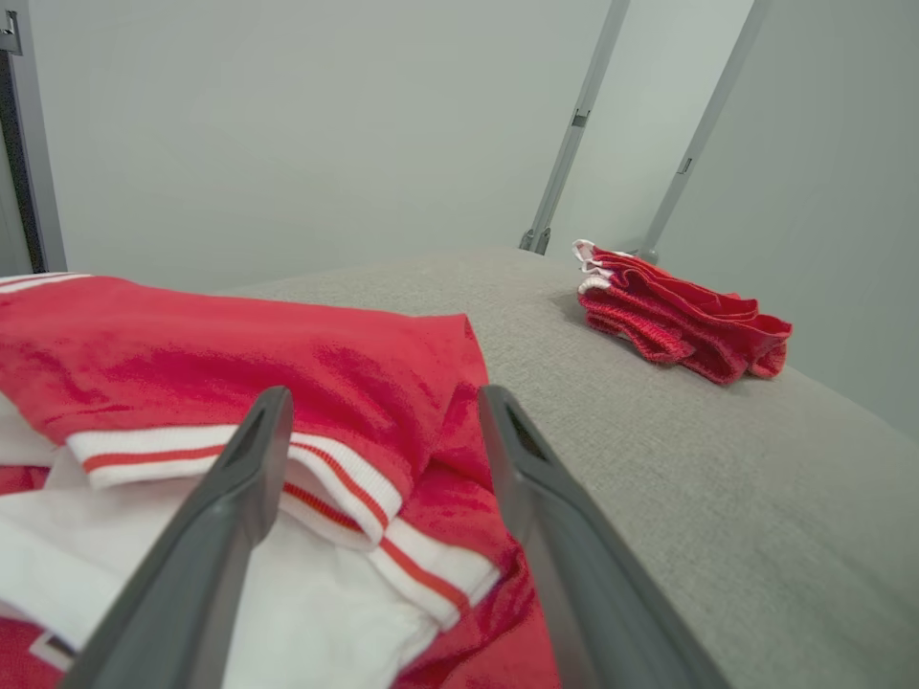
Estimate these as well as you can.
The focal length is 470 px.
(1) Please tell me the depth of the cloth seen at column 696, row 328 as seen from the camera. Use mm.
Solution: 333
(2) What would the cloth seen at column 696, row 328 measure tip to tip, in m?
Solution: 0.166
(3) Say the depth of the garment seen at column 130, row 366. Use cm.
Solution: 13.3
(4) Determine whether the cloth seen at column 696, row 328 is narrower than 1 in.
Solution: No
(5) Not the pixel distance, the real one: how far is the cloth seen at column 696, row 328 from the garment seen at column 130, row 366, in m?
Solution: 0.354
